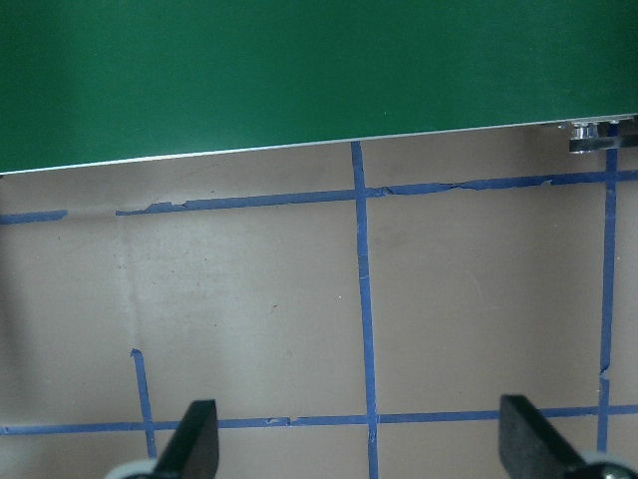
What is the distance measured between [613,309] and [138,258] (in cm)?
48.3

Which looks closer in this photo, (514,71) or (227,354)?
(514,71)

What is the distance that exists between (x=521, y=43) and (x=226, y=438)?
475 mm

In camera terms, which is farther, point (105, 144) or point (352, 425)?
point (352, 425)

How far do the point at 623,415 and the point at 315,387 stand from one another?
320mm

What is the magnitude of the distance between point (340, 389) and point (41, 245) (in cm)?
34.8

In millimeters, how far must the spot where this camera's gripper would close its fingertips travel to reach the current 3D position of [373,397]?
350

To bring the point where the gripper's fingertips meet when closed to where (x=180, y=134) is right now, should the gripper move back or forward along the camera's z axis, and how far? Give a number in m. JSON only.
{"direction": "forward", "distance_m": 0.224}

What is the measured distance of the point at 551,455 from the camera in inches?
4.37

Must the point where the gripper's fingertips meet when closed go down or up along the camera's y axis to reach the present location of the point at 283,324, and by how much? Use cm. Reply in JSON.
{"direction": "down", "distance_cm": 3.1}

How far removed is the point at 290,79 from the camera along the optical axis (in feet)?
1.22

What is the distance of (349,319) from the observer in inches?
18.80

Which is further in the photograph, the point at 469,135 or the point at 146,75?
the point at 469,135

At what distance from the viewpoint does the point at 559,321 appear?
46.4cm

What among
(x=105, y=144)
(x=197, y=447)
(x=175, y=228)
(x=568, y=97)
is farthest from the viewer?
(x=175, y=228)

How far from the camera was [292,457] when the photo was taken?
50.6cm

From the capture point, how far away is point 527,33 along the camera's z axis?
0.36 metres

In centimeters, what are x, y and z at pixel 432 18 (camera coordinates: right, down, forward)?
(8.6, -17.1, 35.9)

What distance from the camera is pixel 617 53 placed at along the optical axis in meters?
0.35

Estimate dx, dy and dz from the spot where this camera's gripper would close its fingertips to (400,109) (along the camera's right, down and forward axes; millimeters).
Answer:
(51, -161, 209)

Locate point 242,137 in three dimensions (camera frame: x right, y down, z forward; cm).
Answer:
(-6.4, -8.4, 38.1)

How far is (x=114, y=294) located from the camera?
0.49 metres

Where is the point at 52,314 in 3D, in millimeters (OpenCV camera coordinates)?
(-289, 81, 497)

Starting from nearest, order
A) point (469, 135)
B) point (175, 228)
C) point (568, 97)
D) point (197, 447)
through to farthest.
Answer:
point (197, 447) → point (568, 97) → point (469, 135) → point (175, 228)

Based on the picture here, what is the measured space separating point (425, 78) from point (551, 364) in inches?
12.42

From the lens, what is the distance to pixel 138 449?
1.693ft

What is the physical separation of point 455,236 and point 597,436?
263 millimetres
